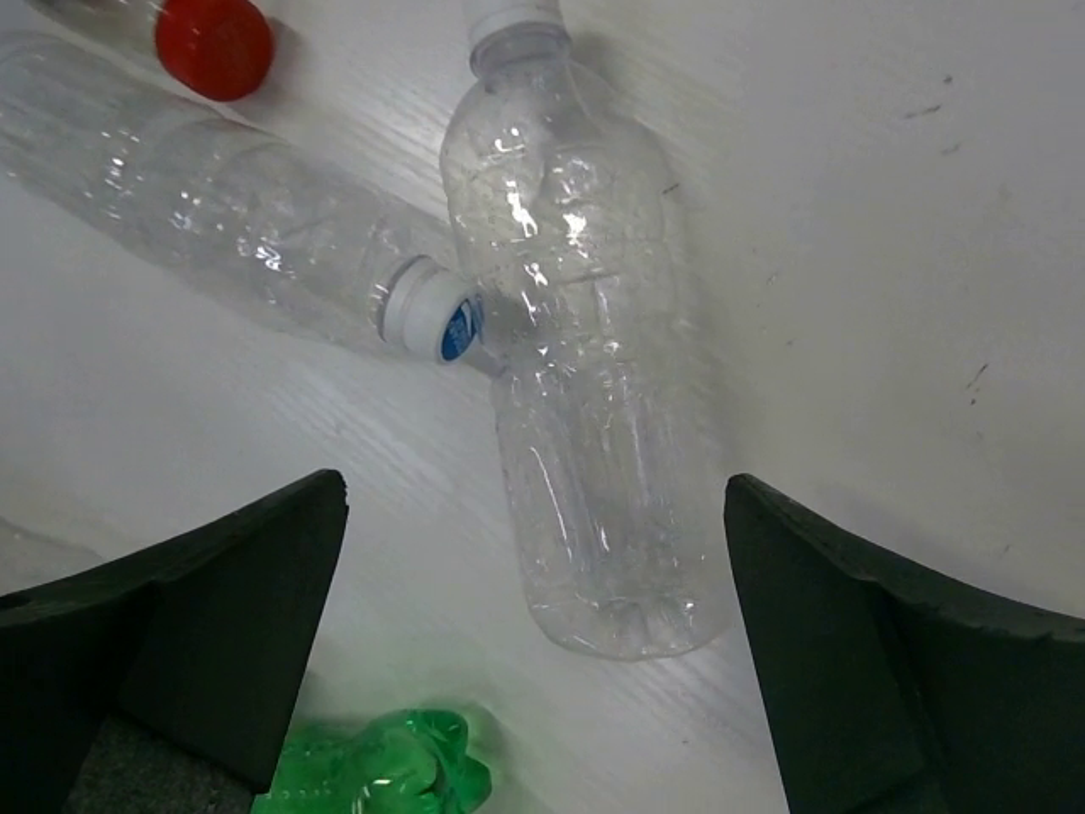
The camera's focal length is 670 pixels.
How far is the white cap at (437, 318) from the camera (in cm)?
22.6
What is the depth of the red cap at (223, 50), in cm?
23.9
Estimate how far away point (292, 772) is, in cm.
24.8
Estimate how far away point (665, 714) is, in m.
0.246
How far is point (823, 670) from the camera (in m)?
0.094
